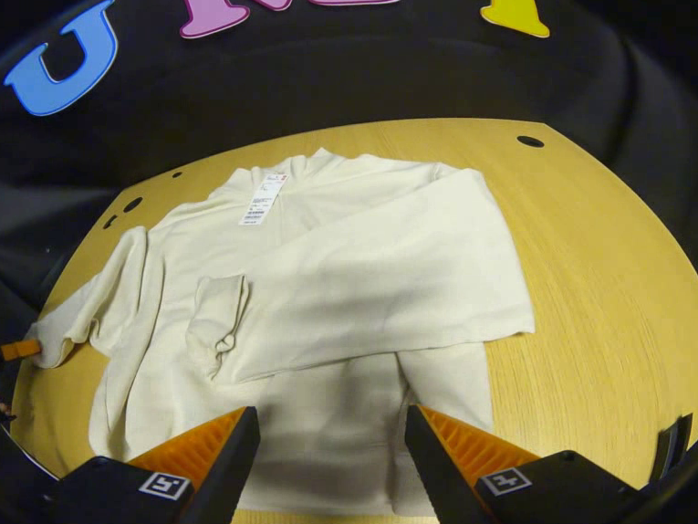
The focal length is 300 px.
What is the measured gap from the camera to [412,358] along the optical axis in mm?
196

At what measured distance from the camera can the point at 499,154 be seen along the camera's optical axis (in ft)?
1.43

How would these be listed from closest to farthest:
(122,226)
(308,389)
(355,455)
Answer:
(355,455) < (308,389) < (122,226)

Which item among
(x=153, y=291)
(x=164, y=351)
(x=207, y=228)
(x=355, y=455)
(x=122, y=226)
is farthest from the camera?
(x=122, y=226)

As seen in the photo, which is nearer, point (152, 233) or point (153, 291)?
point (153, 291)

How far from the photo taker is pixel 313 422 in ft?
0.57

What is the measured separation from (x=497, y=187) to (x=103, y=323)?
0.58 metres

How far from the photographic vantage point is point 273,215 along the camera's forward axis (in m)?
0.38

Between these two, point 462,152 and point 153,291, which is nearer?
point 153,291

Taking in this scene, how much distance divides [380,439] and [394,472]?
29 mm

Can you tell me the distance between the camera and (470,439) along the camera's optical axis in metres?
0.10

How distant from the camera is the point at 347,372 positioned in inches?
7.86

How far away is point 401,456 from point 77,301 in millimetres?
539

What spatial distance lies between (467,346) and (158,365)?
28.4cm

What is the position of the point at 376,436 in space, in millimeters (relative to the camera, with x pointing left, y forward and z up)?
(-21, 160, -129)

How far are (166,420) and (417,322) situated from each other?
0.24 metres

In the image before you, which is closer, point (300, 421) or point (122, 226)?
point (300, 421)

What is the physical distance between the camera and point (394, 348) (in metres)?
0.20

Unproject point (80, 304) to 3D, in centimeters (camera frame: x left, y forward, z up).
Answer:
(44.5, 32.9, -6.6)

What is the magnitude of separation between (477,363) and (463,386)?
0.080ft

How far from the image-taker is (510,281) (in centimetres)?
23.3

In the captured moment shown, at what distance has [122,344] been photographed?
0.24m

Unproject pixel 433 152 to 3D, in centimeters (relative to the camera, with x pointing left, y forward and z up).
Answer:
(-14.6, 45.6, 21.3)
